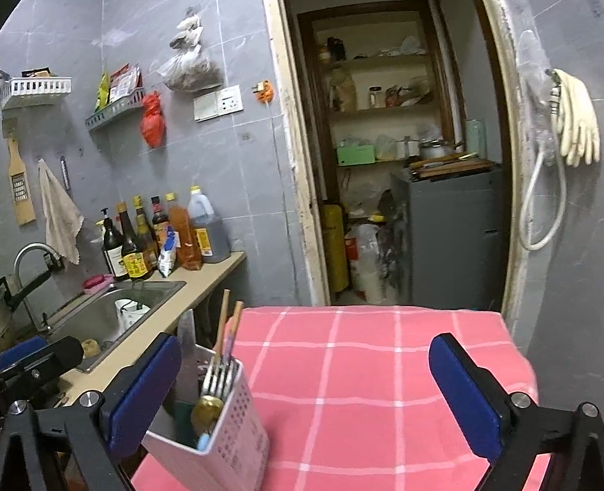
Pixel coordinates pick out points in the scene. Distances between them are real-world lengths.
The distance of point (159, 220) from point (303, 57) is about 158 cm.
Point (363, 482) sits 24 cm from the camera.
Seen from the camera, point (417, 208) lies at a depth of 117 cm.
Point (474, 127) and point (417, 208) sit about 63 cm from each other.
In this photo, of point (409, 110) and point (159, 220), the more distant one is point (409, 110).
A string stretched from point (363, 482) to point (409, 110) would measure 217 cm.
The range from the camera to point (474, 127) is 127 cm.
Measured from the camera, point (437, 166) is 122 cm away.
